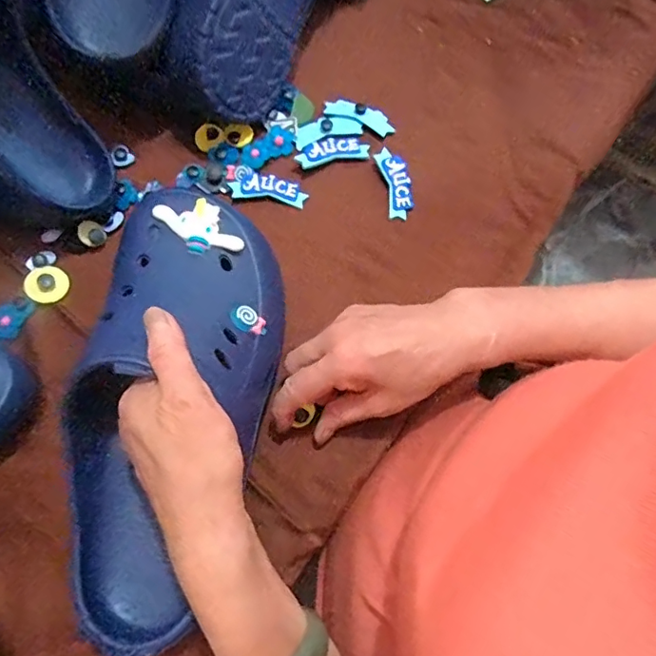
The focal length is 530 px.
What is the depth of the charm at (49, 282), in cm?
40.3
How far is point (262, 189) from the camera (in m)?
0.432
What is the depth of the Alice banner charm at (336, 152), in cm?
44.4
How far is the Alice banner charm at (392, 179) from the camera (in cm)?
43.4
